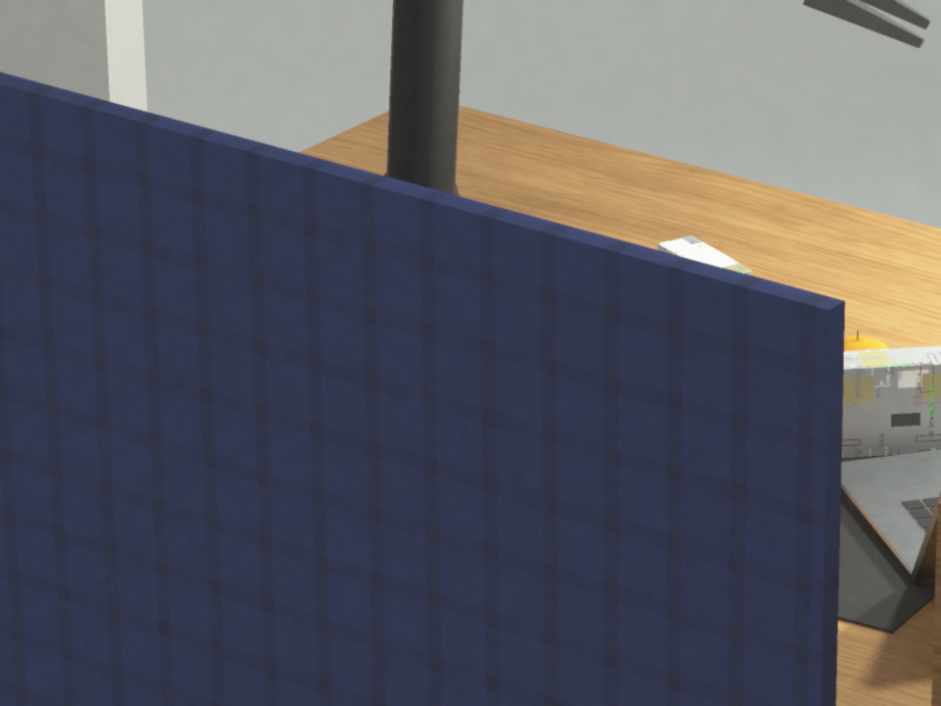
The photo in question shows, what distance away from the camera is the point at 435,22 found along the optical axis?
3914 millimetres

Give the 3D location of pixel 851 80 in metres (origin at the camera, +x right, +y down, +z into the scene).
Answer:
(0.600, -0.428, 6.832)

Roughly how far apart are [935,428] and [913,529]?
18.2 cm

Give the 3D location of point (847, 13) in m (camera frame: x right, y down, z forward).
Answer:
(0.343, -0.309, 3.949)

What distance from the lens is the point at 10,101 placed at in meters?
3.391

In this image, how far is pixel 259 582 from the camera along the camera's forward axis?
339.8 centimetres

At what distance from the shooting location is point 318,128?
21.883ft

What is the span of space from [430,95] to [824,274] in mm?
540

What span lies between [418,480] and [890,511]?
64.8 centimetres

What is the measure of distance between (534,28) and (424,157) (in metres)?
3.134

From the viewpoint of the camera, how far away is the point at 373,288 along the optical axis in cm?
321.6

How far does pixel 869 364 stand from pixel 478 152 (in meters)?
0.852

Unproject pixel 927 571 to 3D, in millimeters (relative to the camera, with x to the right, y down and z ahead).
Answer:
(384, 183, 3638)

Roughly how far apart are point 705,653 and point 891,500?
681mm

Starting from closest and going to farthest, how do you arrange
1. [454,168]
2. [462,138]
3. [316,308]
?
[316,308] < [454,168] < [462,138]

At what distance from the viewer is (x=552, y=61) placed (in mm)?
6934

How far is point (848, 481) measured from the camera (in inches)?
150.16

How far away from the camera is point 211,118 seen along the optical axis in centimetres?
672.0

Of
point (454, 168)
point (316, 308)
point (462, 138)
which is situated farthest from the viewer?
point (462, 138)

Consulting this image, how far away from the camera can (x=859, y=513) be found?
3.769m

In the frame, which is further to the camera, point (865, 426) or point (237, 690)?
point (865, 426)

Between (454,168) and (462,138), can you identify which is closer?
(454,168)

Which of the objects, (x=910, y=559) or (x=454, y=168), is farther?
(x=454, y=168)
